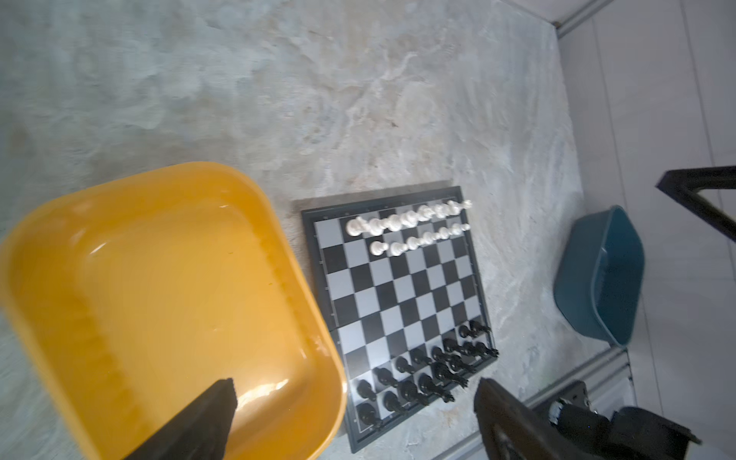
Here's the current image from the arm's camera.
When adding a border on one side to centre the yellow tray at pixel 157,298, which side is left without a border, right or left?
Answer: right
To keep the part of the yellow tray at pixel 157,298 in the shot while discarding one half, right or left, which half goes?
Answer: right
